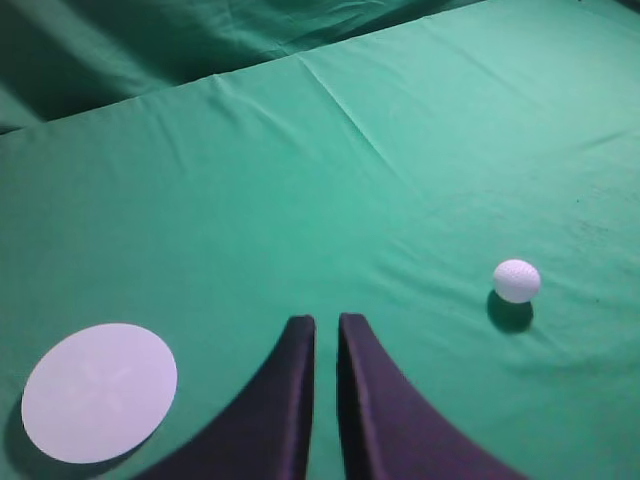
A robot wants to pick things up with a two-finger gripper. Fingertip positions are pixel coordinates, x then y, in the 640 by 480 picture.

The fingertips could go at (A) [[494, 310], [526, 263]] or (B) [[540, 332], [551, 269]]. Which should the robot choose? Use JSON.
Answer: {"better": "A", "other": "slips"}

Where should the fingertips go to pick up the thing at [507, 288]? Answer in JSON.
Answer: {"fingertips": [[481, 272], [545, 302]]}

